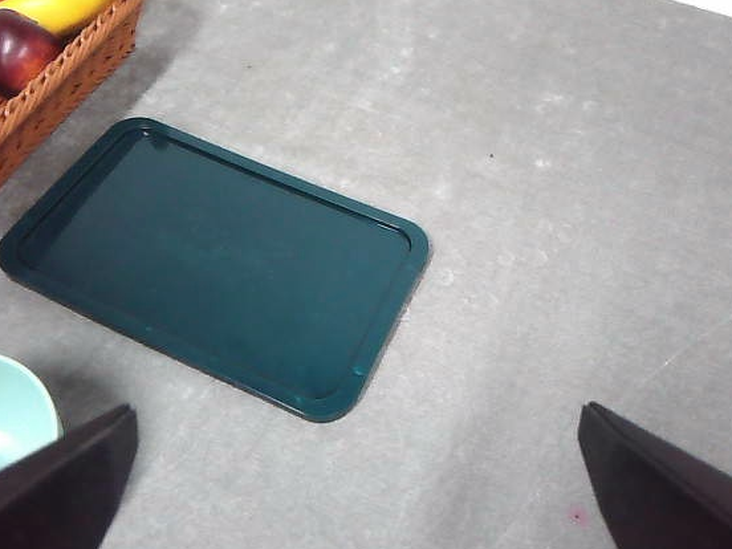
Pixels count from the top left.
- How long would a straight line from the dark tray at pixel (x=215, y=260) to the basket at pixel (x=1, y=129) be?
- ~16.2 centimetres.
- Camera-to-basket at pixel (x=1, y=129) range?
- ~39.4 centimetres.
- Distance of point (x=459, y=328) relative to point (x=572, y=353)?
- ~7.5 centimetres.
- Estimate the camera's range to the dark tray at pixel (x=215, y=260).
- ~41.5 centimetres.
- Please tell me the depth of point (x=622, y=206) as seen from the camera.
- ~46.7 centimetres.
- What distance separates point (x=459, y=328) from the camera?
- ~40.1 centimetres.
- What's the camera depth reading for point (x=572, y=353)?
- ~39.6 centimetres.
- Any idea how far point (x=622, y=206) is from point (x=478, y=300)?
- ~14.9 centimetres.
